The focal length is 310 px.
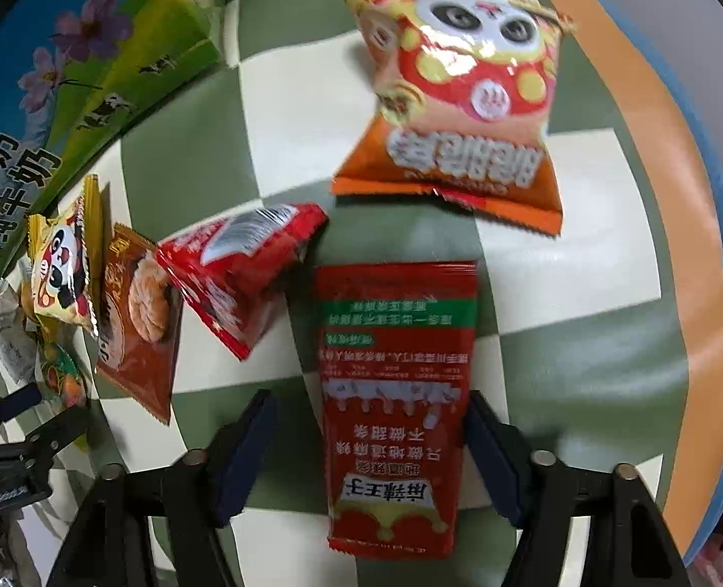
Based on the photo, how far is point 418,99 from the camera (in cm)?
7.9

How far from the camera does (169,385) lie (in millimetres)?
130

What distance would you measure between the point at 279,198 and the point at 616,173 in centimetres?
14.3

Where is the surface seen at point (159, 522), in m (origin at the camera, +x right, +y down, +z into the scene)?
(-0.145, 0.159, 0.140)

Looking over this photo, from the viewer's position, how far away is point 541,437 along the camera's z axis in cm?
10.3

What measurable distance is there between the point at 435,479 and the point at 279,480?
73mm

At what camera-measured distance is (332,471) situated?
108mm

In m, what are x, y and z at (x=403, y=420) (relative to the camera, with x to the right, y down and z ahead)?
(0.015, 0.044, 0.102)

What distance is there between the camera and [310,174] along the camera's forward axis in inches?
4.42

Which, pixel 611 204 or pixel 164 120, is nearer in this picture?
pixel 611 204

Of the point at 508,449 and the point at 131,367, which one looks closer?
the point at 508,449

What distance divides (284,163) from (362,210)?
0.122 ft

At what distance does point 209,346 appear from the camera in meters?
0.126

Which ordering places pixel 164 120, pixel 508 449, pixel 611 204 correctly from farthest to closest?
pixel 164 120 → pixel 611 204 → pixel 508 449

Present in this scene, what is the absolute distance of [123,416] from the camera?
0.436 ft

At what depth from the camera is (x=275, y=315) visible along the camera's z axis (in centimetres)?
12.0

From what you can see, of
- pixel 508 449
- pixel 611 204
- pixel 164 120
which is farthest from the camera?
pixel 164 120

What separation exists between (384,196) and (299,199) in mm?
32

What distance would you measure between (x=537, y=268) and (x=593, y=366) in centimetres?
4.9

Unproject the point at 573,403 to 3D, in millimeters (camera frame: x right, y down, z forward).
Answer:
(87, 44, 101)

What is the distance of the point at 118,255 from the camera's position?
0.123 m

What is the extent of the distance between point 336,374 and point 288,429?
0.040 metres
